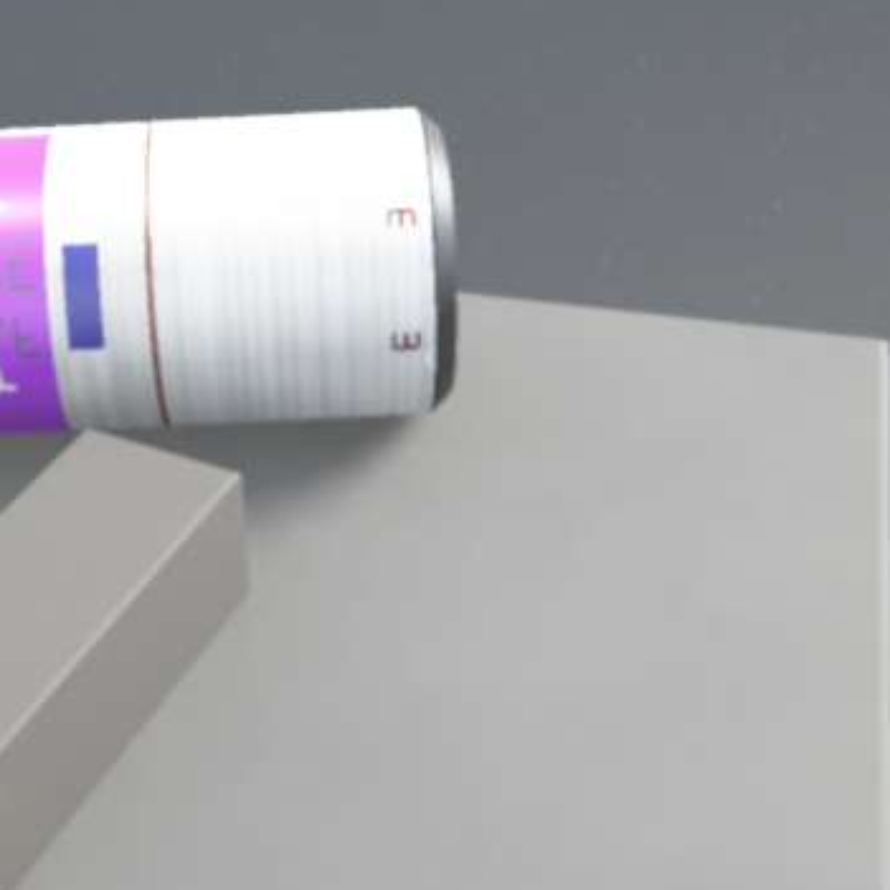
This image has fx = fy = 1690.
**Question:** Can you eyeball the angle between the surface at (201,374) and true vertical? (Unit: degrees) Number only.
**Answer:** 8

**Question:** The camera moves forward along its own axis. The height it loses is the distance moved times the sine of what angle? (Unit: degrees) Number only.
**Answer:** 37

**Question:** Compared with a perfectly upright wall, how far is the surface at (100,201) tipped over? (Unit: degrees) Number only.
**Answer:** 59

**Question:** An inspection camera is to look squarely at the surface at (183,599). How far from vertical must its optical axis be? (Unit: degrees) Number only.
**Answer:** 90

